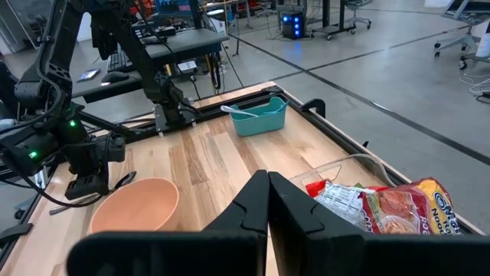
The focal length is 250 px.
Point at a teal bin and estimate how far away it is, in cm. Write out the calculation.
Location: (250, 126)
Edge pixels: (235, 129), (286, 109)
Span in pixels = √((286 - 235)² + (129 - 109)²) = 55 px
Real span ≈ 14.7 cm
Distance = focal length × real span / span in pixels = 250 × 14.7 / 55 = 66.8 cm
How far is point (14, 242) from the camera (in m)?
0.500
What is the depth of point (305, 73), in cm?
338.4
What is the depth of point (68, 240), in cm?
48.4
